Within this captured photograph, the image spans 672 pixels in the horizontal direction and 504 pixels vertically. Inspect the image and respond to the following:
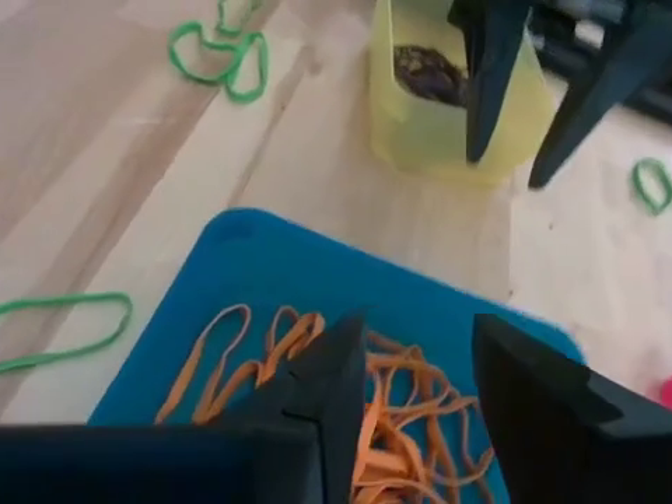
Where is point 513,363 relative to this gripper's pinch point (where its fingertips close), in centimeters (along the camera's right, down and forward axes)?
(1.1, 0.1, -2.8)

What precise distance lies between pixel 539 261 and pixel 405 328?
14.9cm

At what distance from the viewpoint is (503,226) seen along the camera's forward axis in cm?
33.5

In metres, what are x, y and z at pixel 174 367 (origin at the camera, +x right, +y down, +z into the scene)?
(-0.075, 0.054, 0.220)

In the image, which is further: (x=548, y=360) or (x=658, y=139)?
(x=658, y=139)

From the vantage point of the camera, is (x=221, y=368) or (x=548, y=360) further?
(x=221, y=368)

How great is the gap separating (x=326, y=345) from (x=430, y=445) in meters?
0.167

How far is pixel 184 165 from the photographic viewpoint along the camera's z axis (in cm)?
29.3

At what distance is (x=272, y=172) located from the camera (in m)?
0.308

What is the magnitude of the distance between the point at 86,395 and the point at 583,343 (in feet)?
0.949

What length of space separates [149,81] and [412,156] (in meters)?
0.190

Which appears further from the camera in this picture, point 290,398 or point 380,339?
point 380,339

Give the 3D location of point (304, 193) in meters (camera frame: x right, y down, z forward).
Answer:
(-0.020, -0.038, 0.304)

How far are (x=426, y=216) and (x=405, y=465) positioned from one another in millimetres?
173

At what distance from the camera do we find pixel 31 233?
24.7cm

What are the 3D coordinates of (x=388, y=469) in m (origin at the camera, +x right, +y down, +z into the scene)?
(0.023, 0.096, 0.198)

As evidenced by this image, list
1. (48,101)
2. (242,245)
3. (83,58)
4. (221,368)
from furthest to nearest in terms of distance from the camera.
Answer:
(83,58)
(48,101)
(221,368)
(242,245)

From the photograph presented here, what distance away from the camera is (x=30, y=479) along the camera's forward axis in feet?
0.125

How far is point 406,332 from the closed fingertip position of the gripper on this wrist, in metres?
0.132

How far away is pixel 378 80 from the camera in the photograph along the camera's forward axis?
0.314m

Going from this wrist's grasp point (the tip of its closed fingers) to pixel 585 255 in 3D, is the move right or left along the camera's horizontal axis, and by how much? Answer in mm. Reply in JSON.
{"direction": "right", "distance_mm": 176}

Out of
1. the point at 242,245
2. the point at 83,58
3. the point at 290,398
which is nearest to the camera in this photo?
the point at 290,398

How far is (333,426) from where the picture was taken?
0.235 feet

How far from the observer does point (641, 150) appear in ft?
1.465

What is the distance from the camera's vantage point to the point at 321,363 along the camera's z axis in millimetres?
78

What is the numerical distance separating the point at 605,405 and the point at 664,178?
0.478m

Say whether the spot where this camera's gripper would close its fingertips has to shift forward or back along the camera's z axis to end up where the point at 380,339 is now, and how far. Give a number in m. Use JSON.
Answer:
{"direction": "forward", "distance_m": 0.132}
